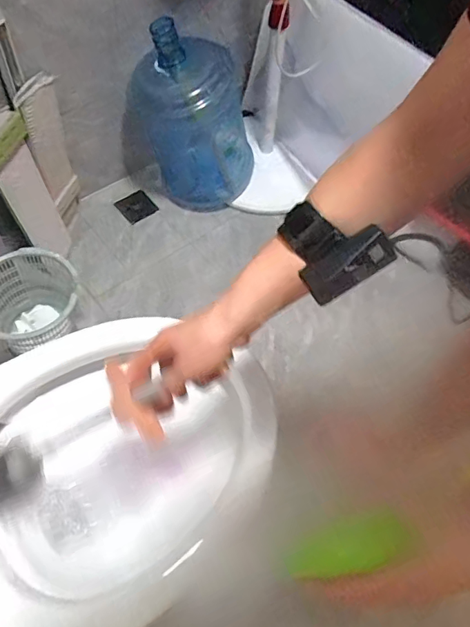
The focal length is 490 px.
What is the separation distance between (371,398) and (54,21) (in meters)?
1.04

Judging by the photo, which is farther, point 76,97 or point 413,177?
point 76,97

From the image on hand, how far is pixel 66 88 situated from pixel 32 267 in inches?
16.68

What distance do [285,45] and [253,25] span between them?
268 mm

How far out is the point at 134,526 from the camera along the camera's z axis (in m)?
0.71

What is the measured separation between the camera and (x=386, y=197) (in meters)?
0.38

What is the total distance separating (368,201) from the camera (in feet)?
1.26

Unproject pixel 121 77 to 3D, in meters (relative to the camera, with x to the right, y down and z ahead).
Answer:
(-0.292, -0.602, 1.185)

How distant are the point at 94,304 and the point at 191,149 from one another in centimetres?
45.0

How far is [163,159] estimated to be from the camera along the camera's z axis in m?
1.22

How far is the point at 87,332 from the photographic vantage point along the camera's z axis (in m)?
0.71

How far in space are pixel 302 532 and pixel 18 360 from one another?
637mm

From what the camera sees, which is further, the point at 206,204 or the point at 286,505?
the point at 206,204

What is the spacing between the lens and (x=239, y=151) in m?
1.26

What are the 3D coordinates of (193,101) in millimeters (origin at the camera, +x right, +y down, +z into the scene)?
(-93, -463, 1036)

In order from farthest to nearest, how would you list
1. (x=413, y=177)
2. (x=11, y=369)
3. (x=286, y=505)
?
1. (x=286, y=505)
2. (x=11, y=369)
3. (x=413, y=177)

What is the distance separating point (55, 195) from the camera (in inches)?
47.90

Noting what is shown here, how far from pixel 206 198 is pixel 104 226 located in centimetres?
29.6

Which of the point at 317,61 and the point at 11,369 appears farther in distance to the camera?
the point at 317,61

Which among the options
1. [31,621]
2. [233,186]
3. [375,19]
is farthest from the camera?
[233,186]

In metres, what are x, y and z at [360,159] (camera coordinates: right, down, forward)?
(0.095, -0.121, 0.388)

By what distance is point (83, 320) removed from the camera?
1.13 metres

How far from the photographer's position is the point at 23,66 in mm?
968
